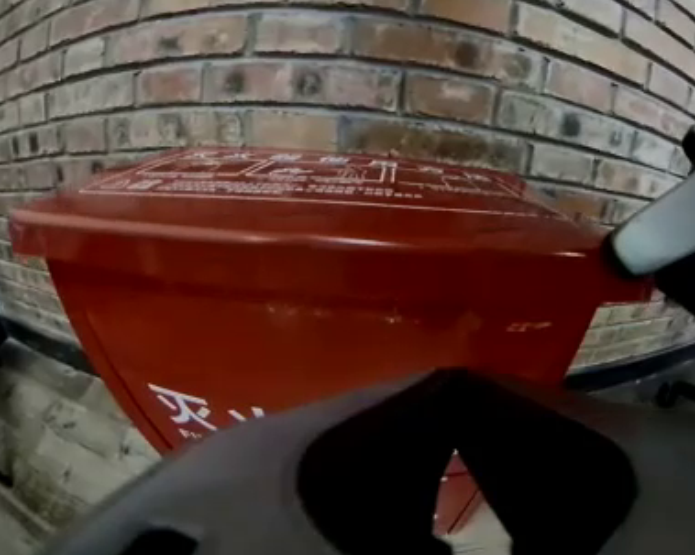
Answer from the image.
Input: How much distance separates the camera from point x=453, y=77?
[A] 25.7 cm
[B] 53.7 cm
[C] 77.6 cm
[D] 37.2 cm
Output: [A] 25.7 cm
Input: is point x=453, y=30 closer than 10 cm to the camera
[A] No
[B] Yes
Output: [A] No
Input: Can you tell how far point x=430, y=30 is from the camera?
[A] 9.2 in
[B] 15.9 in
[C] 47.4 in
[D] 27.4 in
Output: [A] 9.2 in
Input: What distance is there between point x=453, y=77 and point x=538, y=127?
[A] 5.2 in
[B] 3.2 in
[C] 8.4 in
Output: [A] 5.2 in
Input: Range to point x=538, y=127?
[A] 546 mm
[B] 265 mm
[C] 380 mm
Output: [B] 265 mm
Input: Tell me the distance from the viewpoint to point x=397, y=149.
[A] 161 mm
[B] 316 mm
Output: [B] 316 mm
